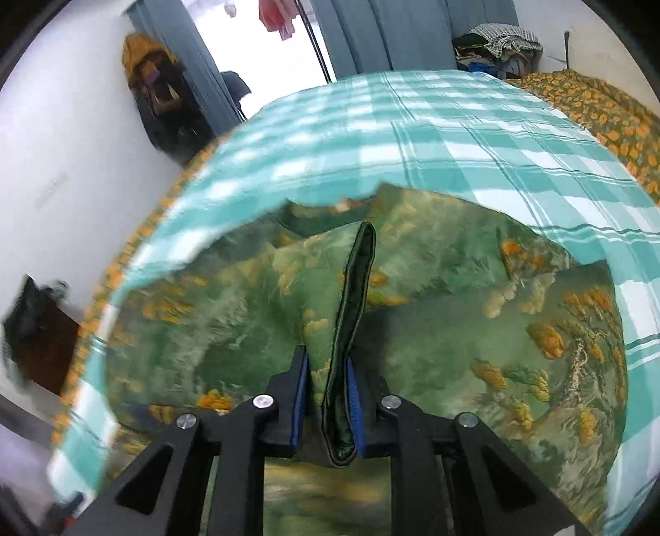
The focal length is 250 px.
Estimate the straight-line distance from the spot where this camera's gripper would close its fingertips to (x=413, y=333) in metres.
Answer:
0.073

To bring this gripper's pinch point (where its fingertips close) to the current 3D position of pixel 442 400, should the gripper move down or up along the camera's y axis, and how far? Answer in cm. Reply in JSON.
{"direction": "down", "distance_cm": 3.4}

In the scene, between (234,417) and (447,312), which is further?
(447,312)

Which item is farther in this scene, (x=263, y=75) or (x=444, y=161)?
(x=263, y=75)

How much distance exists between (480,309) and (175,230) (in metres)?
0.559

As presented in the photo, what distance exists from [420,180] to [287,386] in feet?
1.146

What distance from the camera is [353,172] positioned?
1.278ft

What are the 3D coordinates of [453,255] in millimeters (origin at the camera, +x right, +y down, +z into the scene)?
(116, -27, 210)

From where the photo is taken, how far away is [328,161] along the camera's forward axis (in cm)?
43.9

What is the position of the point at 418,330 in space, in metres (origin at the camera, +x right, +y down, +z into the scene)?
(0.066, 0.032, 0.170)

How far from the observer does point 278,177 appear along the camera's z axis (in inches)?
17.92

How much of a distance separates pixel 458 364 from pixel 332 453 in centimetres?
9.9

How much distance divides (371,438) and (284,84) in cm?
308.2

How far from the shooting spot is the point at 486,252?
0.653 feet

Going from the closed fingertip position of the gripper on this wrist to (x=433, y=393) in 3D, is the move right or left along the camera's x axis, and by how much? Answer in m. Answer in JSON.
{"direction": "right", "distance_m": 0.066}

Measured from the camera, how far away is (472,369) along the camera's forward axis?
0.449 feet

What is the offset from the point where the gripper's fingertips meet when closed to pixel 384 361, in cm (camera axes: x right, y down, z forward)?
(3.8, 1.5, 3.3)

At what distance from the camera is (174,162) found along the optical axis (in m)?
1.909

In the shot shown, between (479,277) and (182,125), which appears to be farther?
(182,125)

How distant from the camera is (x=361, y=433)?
0.065 metres

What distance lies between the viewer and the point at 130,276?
0.432 m

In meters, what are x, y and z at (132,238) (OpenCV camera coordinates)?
(-0.544, -0.131, 0.550)

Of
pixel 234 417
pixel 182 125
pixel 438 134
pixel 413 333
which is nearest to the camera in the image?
pixel 234 417

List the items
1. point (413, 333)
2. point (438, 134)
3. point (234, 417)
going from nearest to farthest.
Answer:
point (234, 417) < point (413, 333) < point (438, 134)

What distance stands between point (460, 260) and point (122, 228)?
221.3 cm

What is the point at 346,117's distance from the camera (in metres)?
0.603

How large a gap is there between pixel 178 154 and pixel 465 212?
8.494ft
